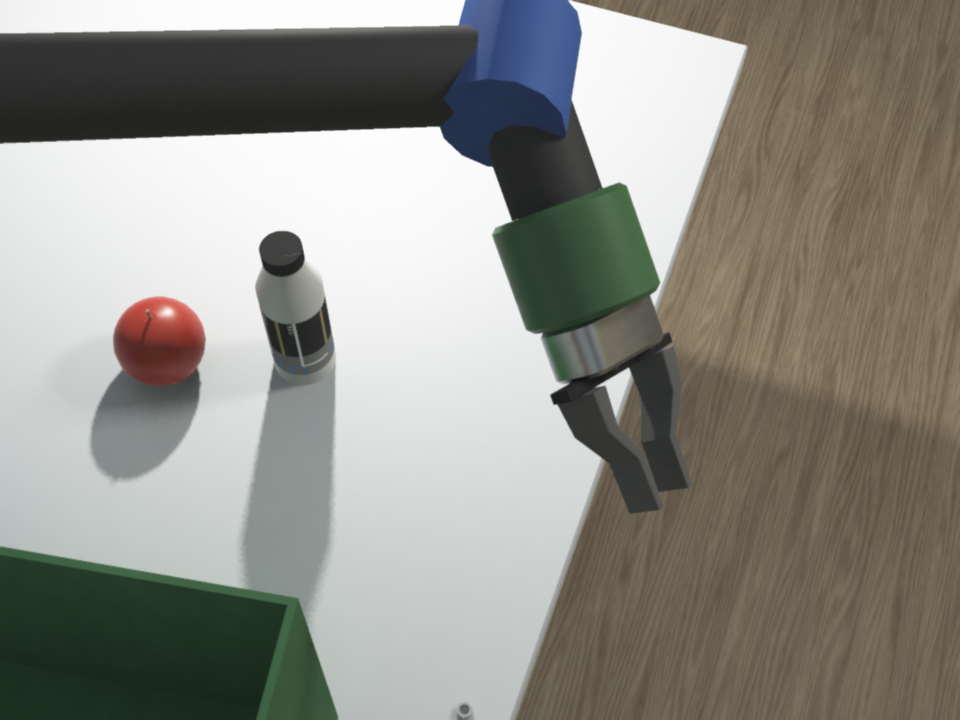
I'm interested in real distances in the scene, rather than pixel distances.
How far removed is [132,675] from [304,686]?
17.8 centimetres

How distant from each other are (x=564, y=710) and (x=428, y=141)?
0.75 meters

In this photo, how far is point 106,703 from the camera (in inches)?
32.54

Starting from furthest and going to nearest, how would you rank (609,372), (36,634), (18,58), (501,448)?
(501,448)
(36,634)
(609,372)
(18,58)

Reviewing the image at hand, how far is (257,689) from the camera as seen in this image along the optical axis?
0.79 meters

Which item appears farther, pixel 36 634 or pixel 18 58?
pixel 36 634

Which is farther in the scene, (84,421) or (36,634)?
(84,421)

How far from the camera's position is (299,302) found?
2.855 feet

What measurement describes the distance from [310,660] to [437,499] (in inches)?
9.08

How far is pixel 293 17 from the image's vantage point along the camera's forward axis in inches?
45.93

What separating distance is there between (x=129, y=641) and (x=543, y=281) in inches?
13.50

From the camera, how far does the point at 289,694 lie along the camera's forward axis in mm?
653

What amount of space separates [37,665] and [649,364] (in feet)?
1.53

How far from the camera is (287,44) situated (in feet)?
1.93

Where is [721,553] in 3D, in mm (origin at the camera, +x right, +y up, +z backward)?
(310, -248, -1596)

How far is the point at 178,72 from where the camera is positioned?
22.53 inches

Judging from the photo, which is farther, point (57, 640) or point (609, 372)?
point (57, 640)

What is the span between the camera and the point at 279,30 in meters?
0.60

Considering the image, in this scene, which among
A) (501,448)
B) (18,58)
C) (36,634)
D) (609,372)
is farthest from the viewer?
(501,448)

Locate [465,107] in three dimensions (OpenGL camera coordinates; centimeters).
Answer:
(-0.7, 12.4, -60.9)

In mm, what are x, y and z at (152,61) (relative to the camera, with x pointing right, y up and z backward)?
(-150, 137, -570)

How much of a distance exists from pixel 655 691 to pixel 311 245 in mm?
771

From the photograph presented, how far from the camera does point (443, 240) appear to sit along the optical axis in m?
1.03
